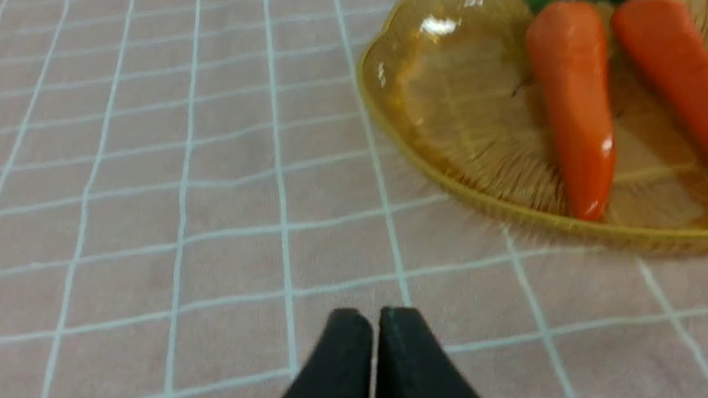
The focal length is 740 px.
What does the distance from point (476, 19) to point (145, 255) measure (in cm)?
21.2

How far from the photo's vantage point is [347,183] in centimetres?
33.7

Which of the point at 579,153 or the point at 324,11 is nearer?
the point at 579,153

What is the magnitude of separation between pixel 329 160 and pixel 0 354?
6.26 inches

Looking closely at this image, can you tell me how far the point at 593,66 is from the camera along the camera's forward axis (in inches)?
13.03

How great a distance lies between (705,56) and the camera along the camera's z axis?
32.5cm

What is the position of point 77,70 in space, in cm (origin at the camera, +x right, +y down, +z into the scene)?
(-16.4, -7.6, 43.9)

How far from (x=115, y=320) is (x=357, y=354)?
0.220 metres

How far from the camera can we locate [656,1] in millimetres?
346

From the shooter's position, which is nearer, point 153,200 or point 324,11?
point 153,200

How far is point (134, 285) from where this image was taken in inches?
12.13

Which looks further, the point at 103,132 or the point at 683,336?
the point at 103,132

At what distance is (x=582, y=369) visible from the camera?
255mm

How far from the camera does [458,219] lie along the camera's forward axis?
313mm

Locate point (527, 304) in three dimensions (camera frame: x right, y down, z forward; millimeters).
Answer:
(65, 39, 278)

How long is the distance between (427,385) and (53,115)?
0.367 metres

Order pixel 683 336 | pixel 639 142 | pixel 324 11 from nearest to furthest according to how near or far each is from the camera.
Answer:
1. pixel 683 336
2. pixel 639 142
3. pixel 324 11

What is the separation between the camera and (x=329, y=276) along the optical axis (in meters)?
0.299

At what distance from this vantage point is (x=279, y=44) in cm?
43.3

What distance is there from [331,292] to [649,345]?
0.385ft

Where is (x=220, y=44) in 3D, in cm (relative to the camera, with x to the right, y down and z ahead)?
(-8.0, -9.3, 44.1)

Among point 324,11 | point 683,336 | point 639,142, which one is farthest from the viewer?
point 324,11

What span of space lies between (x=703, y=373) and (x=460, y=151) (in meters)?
0.139
